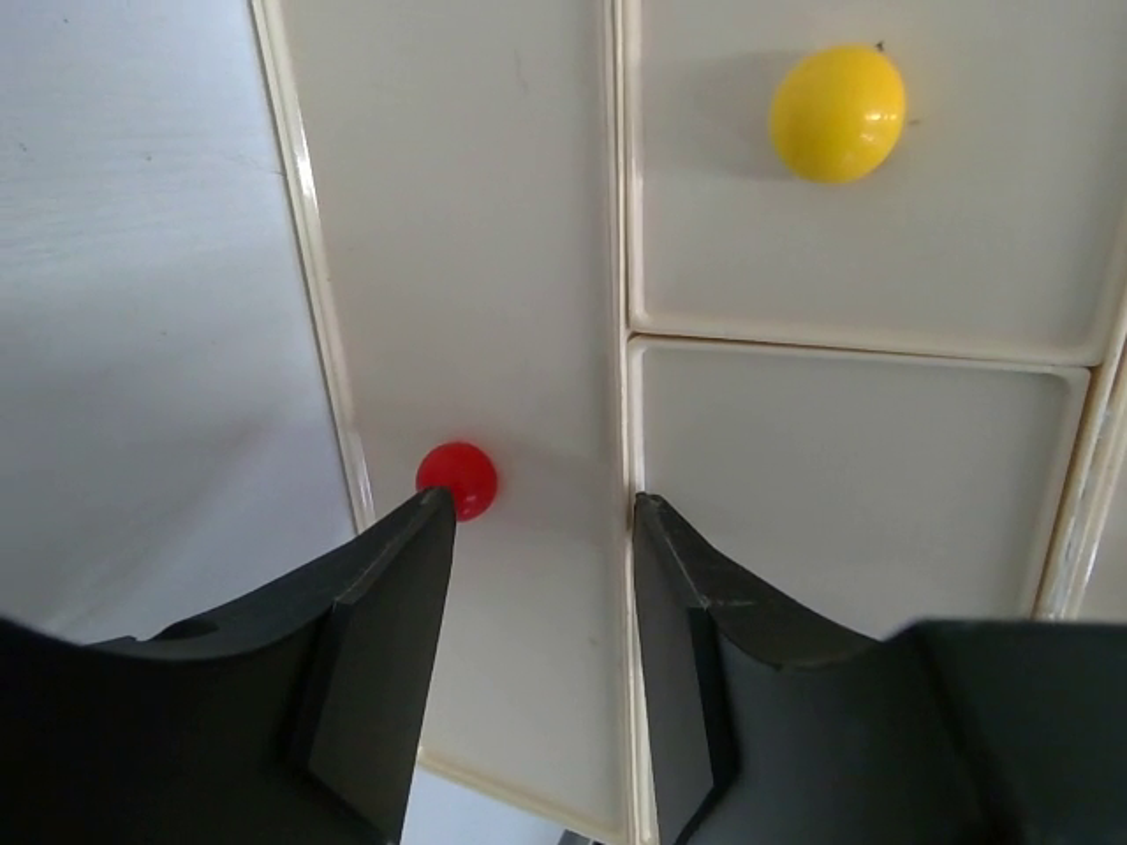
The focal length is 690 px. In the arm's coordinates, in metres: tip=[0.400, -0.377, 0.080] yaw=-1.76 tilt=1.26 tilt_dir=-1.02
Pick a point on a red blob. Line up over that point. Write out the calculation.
Red blob: at (460, 467)
Where the gripper would land: (314, 475)
Error right in the picture ≈ 0.005 m
Error up in the picture ≈ 0.005 m
Picture right, in the arm's axes = (cos(yaw), sin(yaw)) = (cos(-1.76), sin(-1.76)) = (-0.188, -0.982)
Picture up, in the arm's axes = (-sin(yaw), cos(yaw)) = (0.982, -0.188)
Move = error right × picture right + error up × picture up = 0.005 × (-0.188, -0.982) + 0.005 × (0.982, -0.188) = (0.004, -0.006) m
New position = tip + move = (0.400, -0.377) + (0.004, -0.006) = (0.404, -0.383) m
Distance to move = √(0.004² + (-0.006)²) = 0.007 m
Lined up already (within 0.02 m)? 0.007 < 0.02, so yes
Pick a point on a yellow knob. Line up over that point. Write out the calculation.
Yellow knob: at (839, 101)
Where the gripper would land: (314, 475)
Error right in the picture ≈ -0.014 m (as if seen from straight overhead; perspective puts the point's pixel right of the landing spot)
Error up in the picture ≈ 0.073 m
Picture right, in the arm's axes = (cos(yaw), sin(yaw)) = (cos(-1.76), sin(-1.76)) = (-0.188, -0.982)
Picture up, in the arm's axes = (-sin(yaw), cos(yaw)) = (0.982, -0.188)
Move = error right × picture right + error up × picture up = -0.014 × (-0.188, -0.982) + 0.073 × (0.982, -0.188) = (0.074, 0.000) m
New position = tip + move = (0.400, -0.377) + (0.074, 0.000) = (0.474, -0.377) m
Distance to move = √(0.074² + 0.000²) = 0.074 m
Lined up already (within 0.02 m)? 0.074 ≥ 0.02, so no
